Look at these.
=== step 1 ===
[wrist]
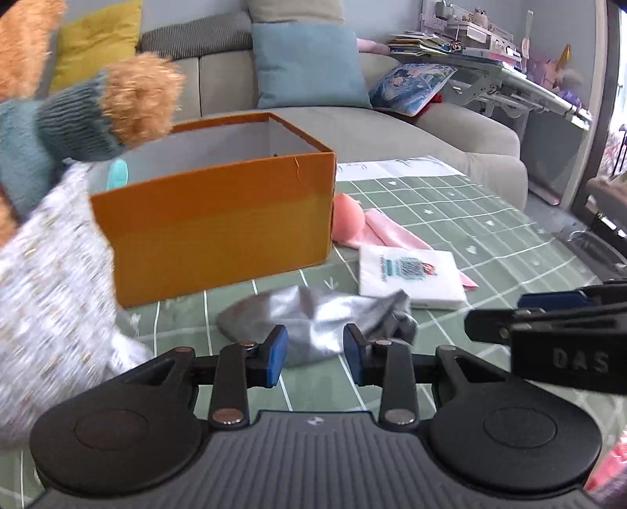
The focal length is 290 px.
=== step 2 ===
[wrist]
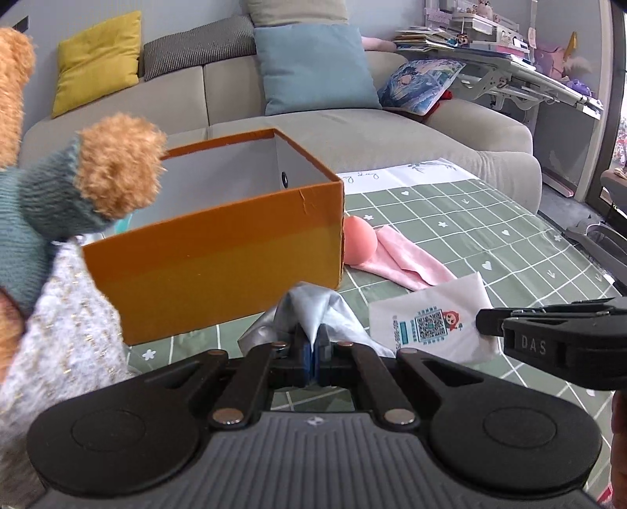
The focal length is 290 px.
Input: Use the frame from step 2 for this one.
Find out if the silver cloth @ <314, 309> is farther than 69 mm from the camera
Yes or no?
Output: yes
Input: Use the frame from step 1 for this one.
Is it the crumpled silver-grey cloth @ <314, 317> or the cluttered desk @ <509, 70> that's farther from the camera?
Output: The more distant is the cluttered desk.
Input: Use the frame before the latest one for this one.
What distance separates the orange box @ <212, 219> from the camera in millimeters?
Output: The camera is 211 mm from the orange box @ <212, 219>.
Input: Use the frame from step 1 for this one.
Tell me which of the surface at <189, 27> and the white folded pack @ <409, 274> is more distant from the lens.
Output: The surface at <189, 27>, by depth.
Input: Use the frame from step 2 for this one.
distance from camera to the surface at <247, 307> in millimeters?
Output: About 253 mm from the camera.
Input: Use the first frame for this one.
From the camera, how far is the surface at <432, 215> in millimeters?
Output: Somewhere near 379 mm.
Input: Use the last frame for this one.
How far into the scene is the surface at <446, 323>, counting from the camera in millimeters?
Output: Around 197 mm.
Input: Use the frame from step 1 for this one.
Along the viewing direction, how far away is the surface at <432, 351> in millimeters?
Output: I'd estimate 209 mm.
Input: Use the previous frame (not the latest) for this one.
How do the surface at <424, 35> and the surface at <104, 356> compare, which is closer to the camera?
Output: I'd say the surface at <104, 356>.
